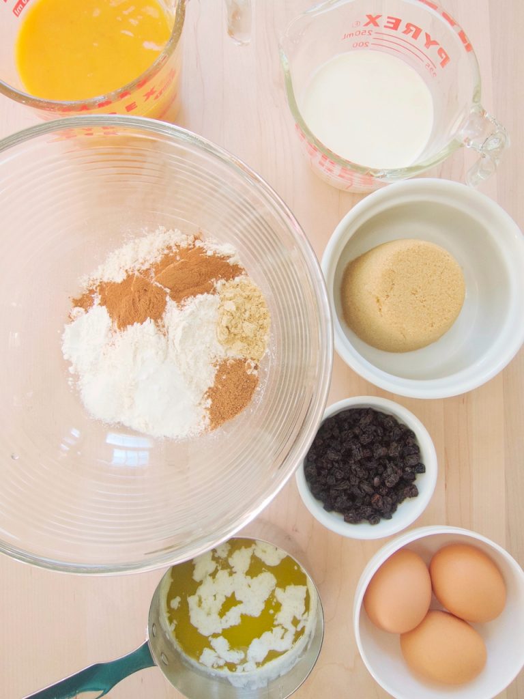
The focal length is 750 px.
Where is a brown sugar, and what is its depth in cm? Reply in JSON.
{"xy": [402, 295], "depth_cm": 45.3}
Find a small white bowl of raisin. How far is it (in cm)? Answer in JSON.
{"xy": [368, 468], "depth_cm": 46.9}
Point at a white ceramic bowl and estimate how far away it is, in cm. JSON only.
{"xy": [405, 506], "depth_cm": 46.1}
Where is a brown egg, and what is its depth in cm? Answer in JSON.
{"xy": [399, 592], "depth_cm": 44.9}
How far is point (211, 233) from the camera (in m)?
0.466
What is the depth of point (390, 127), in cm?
46.6
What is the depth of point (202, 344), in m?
0.426
